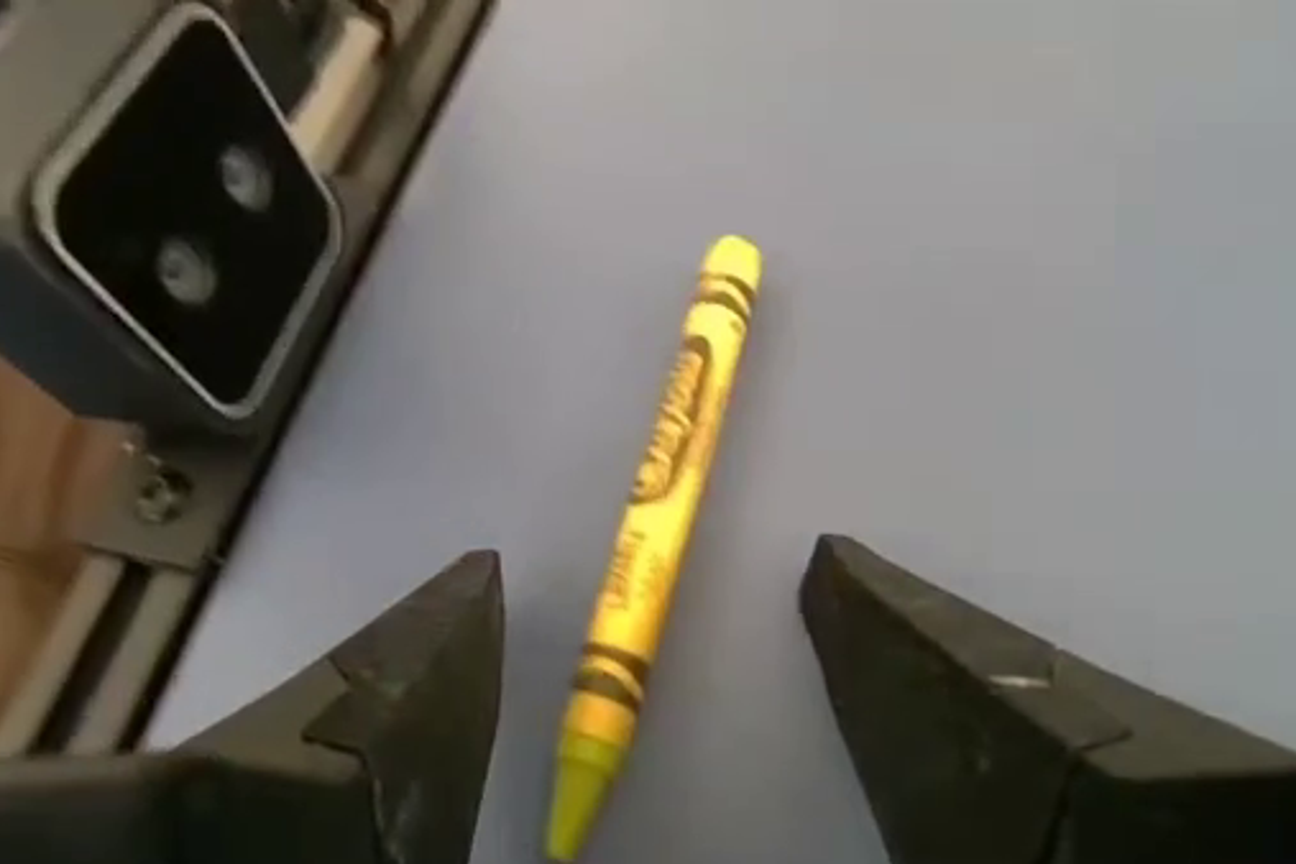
What is the longest measurement of the yellow crayon?
1) 0.14 m 2) 0.09 m
Answer: 2
How far away from the viewer does the yellow crayon sit?
1) 0.03 m 2) 0.19 m 3) 0.06 m 4) 0.10 m
Answer: 4
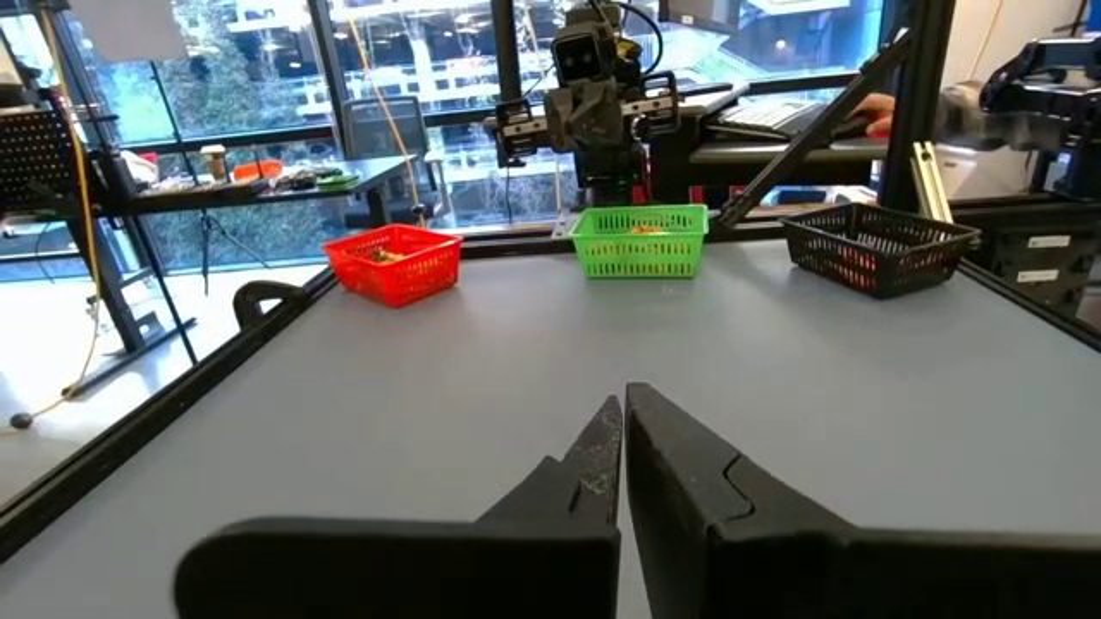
How far away from the viewer does the black basket near (874, 253) sit?
1) 0.52 m 2) 1.10 m
Answer: 1
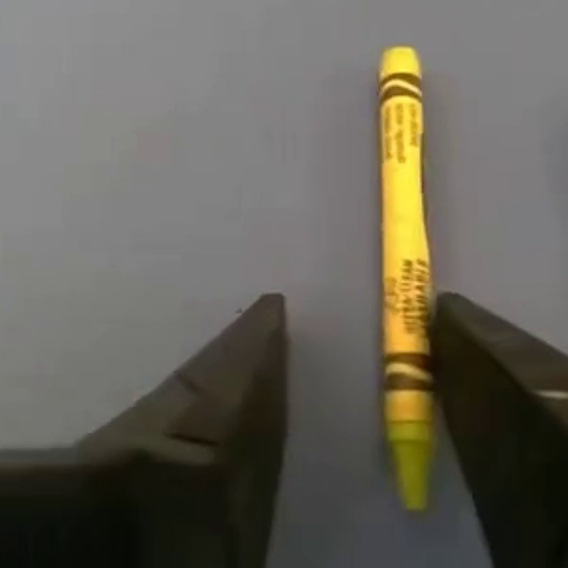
How far away from the viewer does the yellow crayon sit?
1) 0.11 m 2) 0.23 m 3) 0.45 m
Answer: 1
